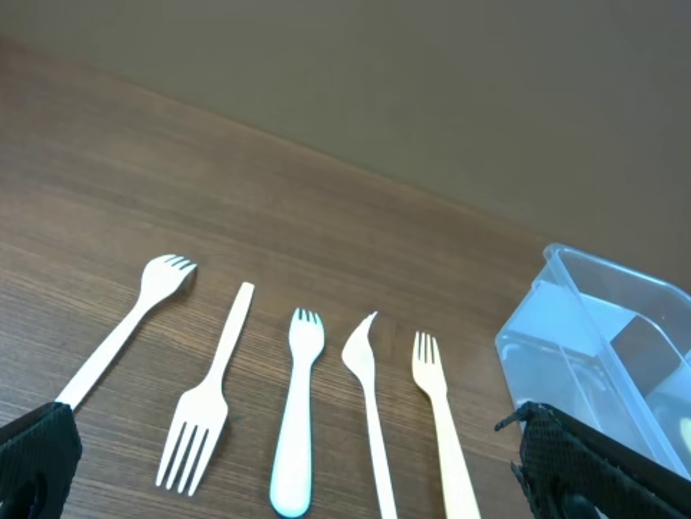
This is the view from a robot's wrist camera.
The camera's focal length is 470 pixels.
- the spot at pixel column 321, row 206 observed depth: 20in
- the spot at pixel column 611, row 428 observed depth: 11in
- the spot at pixel column 387, row 131 observed depth: 24in
- the spot at pixel column 308, row 335 observed depth: 13in
- the spot at pixel column 274, row 453 observed depth: 10in
- the spot at pixel column 490, row 258 observed depth: 22in
